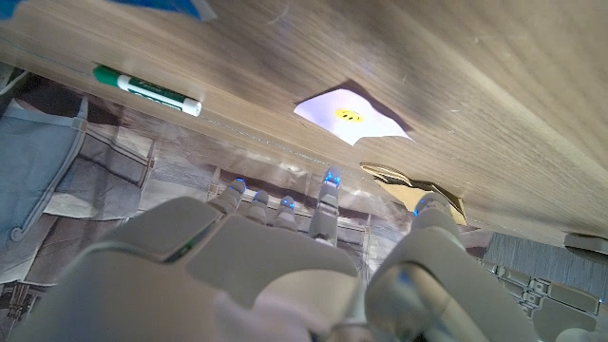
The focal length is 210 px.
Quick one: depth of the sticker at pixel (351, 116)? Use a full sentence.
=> From the viewpoint of this photo, the sticker at pixel (351, 116) is 174 mm away.
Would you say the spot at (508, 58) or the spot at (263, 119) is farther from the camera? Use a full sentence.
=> Of the spot at (508, 58) and the spot at (263, 119), the more distant from the viewpoint is the spot at (263, 119).
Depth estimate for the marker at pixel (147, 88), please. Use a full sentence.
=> The estimated depth of the marker at pixel (147, 88) from the camera is 259 mm.
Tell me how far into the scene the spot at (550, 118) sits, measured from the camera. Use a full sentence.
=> From the lens, the spot at (550, 118) is about 107 mm away.
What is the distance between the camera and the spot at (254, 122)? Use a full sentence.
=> The camera sees the spot at (254, 122) at a depth of 296 mm.
